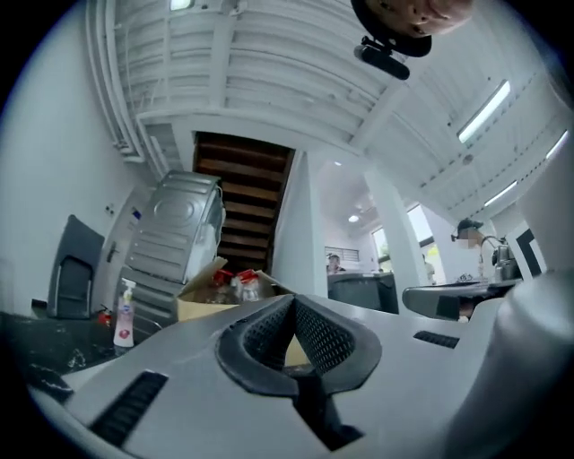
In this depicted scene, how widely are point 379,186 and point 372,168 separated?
0.291 m

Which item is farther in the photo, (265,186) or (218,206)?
(265,186)

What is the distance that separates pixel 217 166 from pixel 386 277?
245.3cm

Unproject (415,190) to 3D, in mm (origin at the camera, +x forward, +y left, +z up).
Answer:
(2055, -2440, 752)

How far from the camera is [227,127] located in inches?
47.16

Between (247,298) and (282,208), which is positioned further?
(282,208)

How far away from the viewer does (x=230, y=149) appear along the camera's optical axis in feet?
4.874

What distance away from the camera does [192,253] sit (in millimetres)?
757

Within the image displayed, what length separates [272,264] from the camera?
2.597 m

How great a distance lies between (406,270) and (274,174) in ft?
6.129

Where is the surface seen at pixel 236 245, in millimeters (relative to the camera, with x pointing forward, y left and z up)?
(2247, 944, -284)

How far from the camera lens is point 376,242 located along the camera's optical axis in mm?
5828

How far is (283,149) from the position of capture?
1700 mm

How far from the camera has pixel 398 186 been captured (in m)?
2.056

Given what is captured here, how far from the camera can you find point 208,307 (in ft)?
1.409

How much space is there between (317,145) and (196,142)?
1.509m

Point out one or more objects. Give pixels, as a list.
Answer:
- ceiling (268, 72)

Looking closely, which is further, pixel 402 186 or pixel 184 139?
pixel 402 186
